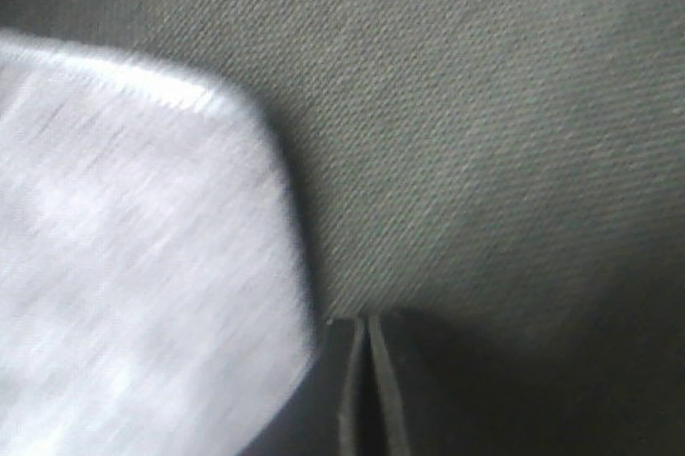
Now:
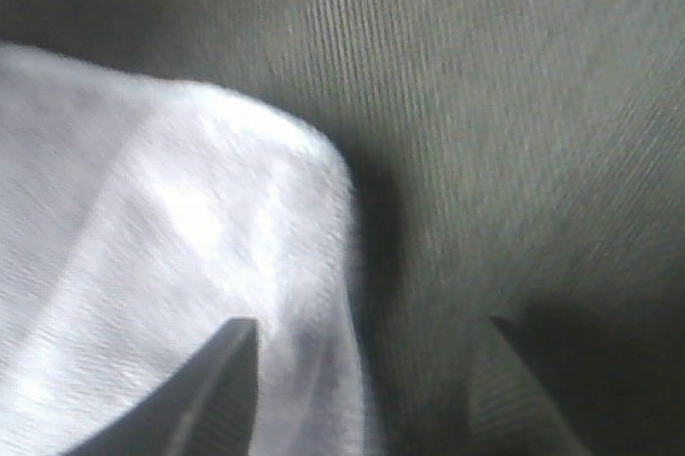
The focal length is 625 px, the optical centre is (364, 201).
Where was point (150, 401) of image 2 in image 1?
on the gripper
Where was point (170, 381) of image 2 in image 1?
on the gripper
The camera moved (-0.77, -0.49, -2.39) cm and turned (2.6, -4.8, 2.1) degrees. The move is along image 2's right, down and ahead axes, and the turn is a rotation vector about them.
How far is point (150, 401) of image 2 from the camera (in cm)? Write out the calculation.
Match in image 1: it moves with the camera, so can't triangulate
Depth by eye ≈ 8.5 cm
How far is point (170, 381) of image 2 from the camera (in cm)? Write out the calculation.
Match in image 1: it moves with the camera, so can't triangulate
Depth by eye ≈ 9.1 cm
